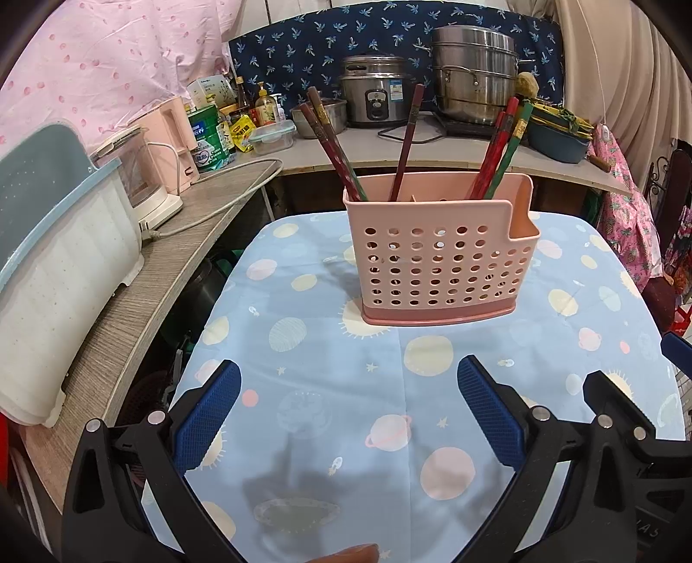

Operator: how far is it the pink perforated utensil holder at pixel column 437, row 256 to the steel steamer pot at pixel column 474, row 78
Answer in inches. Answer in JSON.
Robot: {"result_in": 26.5}
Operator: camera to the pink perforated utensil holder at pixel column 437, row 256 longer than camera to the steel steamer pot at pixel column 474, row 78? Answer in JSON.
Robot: {"result": false}
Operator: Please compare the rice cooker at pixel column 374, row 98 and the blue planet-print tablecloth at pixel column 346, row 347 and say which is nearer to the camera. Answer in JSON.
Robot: {"result": "blue planet-print tablecloth"}
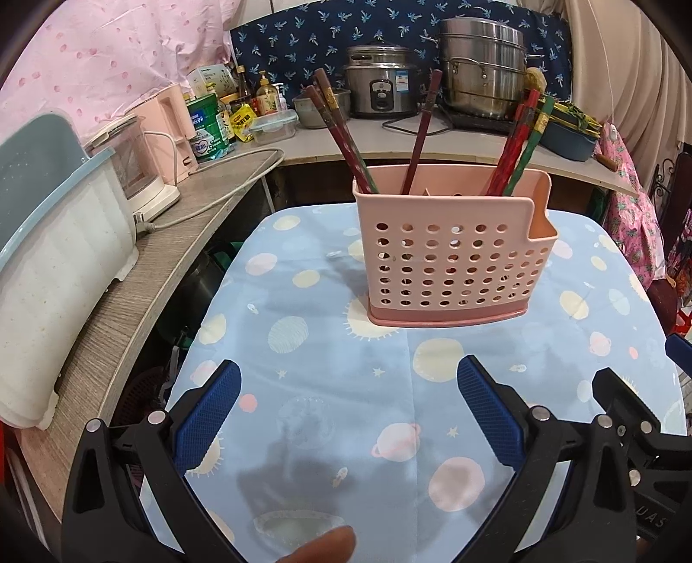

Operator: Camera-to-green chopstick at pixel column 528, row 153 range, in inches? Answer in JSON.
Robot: {"result_in": 6.4}
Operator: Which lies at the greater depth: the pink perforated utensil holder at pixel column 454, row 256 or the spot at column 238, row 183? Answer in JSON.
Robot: {"result": "spot at column 238, row 183"}
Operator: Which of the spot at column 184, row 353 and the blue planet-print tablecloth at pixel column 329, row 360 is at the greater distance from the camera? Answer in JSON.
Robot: {"result": "spot at column 184, row 353"}
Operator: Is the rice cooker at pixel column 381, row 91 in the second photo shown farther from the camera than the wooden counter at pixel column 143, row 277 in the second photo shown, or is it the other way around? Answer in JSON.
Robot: {"result": "rice cooker"}
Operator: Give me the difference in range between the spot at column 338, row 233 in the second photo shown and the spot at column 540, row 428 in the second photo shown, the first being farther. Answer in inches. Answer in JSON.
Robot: {"result_in": 13.4}
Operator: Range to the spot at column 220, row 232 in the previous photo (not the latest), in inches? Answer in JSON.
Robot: {"result_in": 15.6}
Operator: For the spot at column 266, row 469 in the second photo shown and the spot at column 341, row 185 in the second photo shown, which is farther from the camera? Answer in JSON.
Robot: {"result": "spot at column 341, row 185 in the second photo shown"}
